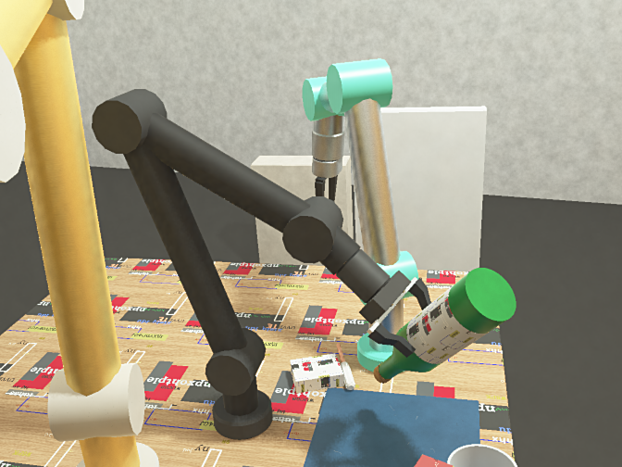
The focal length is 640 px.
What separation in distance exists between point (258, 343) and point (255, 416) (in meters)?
0.119

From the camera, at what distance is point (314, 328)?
4.434 feet

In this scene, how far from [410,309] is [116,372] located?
2.347 ft

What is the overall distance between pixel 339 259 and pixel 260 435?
0.341 meters

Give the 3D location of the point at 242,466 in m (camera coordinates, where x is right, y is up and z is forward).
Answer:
(-0.105, -0.360, 0.989)

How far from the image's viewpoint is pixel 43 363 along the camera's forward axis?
50.54 inches

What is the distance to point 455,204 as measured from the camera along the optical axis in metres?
2.139

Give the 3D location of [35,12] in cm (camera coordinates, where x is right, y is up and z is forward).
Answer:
(-27.0, 21.7, 62.3)

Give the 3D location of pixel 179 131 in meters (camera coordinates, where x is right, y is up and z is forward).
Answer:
(-0.187, 0.145, 0.906)

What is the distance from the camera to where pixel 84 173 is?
2.629 feet

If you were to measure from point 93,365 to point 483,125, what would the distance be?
5.012ft

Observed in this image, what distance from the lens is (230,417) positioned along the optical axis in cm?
104.4

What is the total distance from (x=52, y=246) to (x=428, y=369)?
547 mm

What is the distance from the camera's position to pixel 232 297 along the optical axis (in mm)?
1497

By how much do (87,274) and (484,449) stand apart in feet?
1.851

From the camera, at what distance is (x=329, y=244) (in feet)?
3.029

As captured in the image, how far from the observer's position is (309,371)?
116.5cm

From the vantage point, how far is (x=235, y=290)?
1.530m
